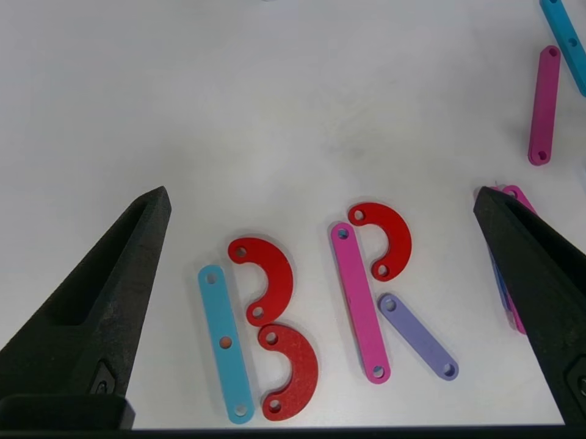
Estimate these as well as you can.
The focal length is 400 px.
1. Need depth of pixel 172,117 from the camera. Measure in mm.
340
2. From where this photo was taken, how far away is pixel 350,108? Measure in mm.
360
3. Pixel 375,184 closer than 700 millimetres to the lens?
yes
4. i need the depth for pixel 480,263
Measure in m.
0.346
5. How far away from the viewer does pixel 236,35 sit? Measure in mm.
362
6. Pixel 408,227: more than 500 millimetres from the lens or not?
no
